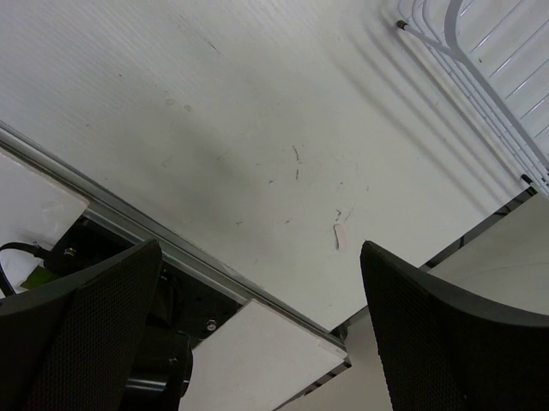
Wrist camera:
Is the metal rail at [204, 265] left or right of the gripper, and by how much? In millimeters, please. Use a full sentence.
The horizontal offset in the image from the tool tip to the metal rail at [204, 265] is 70 mm to the left.

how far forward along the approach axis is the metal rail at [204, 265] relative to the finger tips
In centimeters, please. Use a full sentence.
Projected onto the approach axis, the distance from the fingertips to the metal rail at [204, 265] comes to 10.2 cm.

